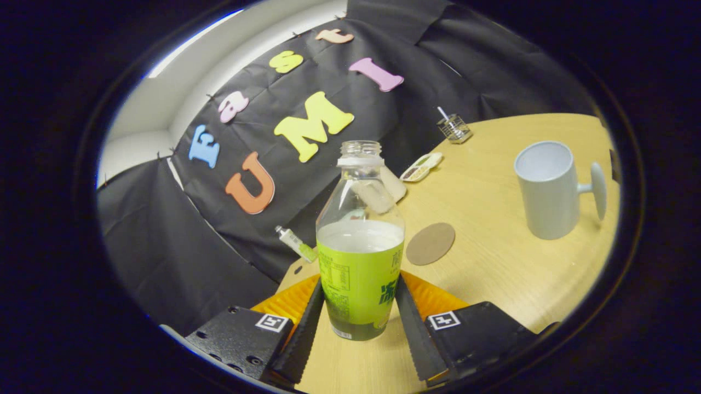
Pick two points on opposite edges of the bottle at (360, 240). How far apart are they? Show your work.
Real size ≈ 5.6 cm
Opposite edges: (317, 240), (403, 240)
Size in the image = 403 − 317 = 86 px
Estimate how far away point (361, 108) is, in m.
0.714
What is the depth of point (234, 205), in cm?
86.4
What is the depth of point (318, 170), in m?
0.808
